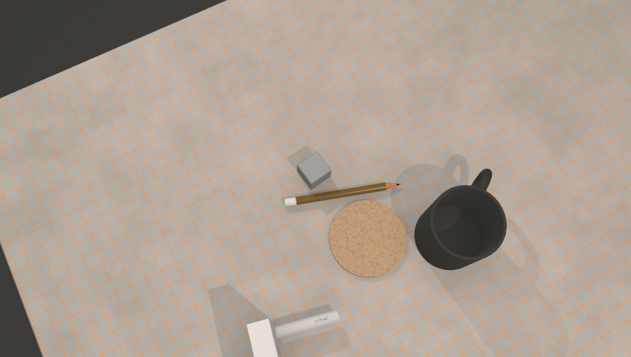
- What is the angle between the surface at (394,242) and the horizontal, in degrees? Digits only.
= 0
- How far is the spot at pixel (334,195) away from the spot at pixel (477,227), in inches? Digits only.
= 6.7
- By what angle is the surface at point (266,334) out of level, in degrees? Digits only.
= 0
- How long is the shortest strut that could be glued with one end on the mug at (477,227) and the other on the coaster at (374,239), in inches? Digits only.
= 0.4
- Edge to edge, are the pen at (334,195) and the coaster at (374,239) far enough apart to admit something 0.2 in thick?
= Yes
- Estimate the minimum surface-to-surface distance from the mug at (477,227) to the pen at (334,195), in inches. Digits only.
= 1.7
